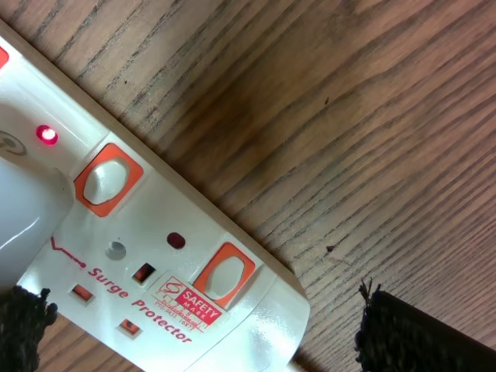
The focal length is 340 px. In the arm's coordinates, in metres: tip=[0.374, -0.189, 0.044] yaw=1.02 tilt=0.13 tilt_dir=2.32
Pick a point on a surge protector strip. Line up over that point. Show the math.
Surge protector strip: at (186, 223)
Where the gripper would land: (202, 260)
Error right in the picture ~ -0.006 m
Error up in the picture ~ 0.013 m
Picture right, in the arm's axes = (cos(yaw), sin(yaw)) = (cos(1.02), sin(1.02)) = (0.523, 0.852)
Picture up, in the arm's axes = (-sin(yaw), cos(yaw)) = (-0.852, 0.523)
Move = error right * picture right + error up * picture up = -0.006 * (0.523, 0.852) + 0.013 * (-0.852, 0.523) = (-0.014, 0.002) m
Target = tip + move = (0.374, -0.189) + (-0.014, 0.002) = (0.360, -0.187) m
Length of the move = sqrt((-0.014)**2 + 0.002**2) = 0.014 m
Lined up already (within 0.02 m)? 0.014 < 0.02, so yes
